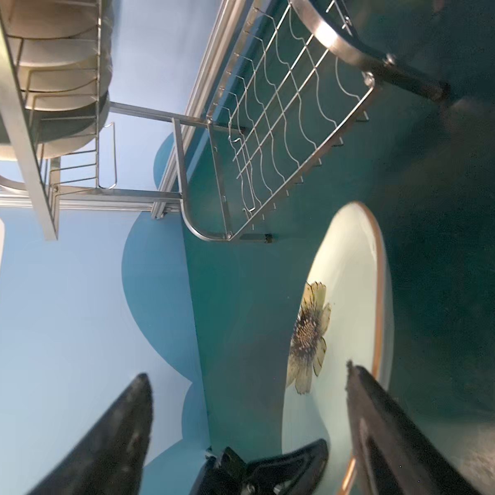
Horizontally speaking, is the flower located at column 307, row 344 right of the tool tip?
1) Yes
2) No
1
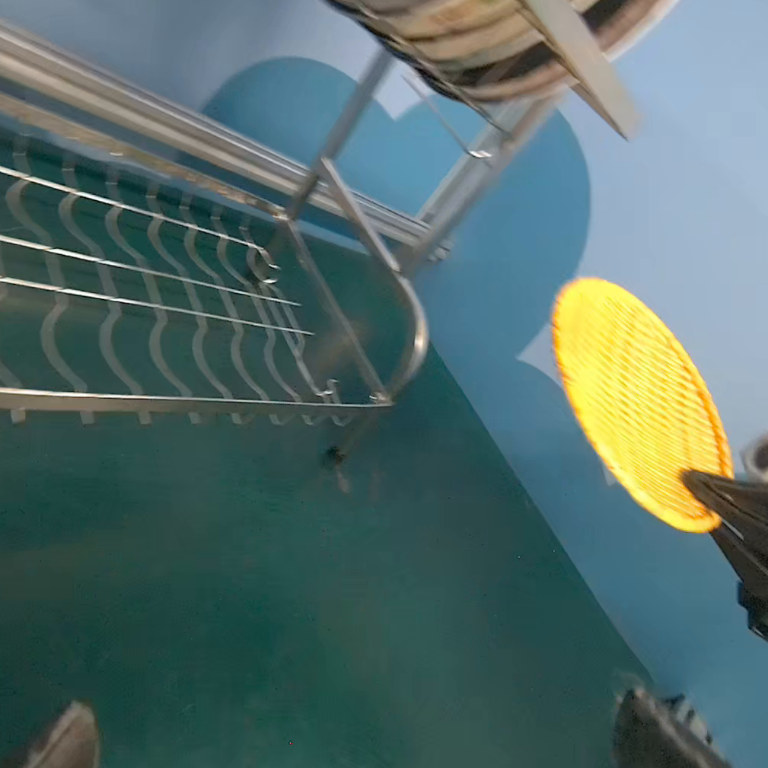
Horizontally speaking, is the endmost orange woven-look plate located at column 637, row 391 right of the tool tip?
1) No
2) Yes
2
